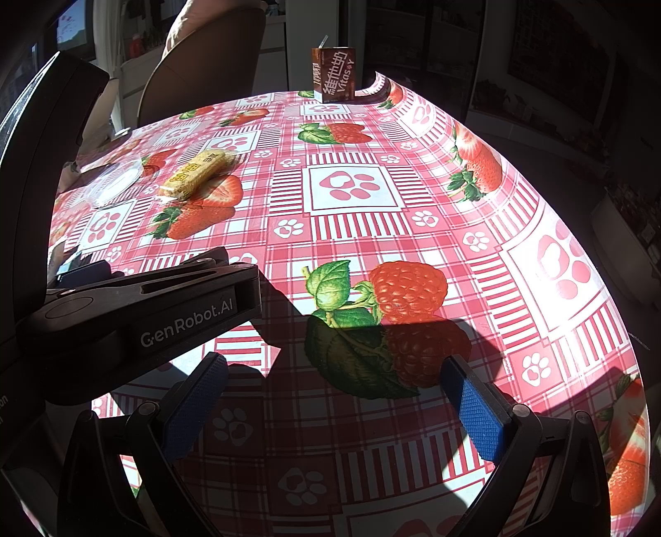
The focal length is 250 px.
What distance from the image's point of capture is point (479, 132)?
2.15 metres

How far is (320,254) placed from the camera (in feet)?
0.40

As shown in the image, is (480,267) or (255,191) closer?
(480,267)

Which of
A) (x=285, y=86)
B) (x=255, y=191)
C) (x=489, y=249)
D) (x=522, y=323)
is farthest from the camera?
(x=285, y=86)

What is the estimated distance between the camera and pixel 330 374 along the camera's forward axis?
90 millimetres

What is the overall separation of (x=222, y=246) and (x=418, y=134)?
0.663ft

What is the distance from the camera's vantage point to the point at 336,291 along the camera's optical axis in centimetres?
10.9

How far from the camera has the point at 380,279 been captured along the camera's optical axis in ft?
0.37

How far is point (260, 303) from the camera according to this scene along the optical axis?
0.278ft

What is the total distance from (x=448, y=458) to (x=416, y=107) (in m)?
0.29

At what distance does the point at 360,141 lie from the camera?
0.661ft

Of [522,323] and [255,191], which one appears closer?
[522,323]

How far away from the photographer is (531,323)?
98 millimetres

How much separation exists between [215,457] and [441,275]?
127 millimetres

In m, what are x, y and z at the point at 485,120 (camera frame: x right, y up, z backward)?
(1.724, 1.854, -2.075)

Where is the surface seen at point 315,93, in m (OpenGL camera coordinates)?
(-0.028, 0.272, -0.289)

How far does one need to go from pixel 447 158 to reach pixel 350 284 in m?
0.14
